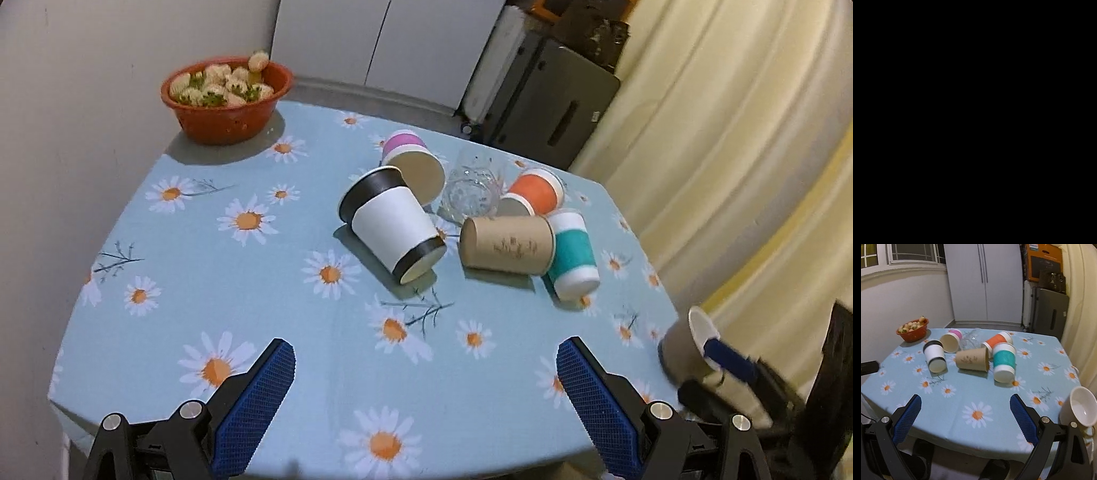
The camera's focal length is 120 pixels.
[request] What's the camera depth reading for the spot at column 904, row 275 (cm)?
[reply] 62.8 cm
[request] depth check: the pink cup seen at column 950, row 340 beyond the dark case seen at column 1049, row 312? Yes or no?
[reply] no
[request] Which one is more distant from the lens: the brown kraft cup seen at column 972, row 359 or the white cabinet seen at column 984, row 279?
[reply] the white cabinet
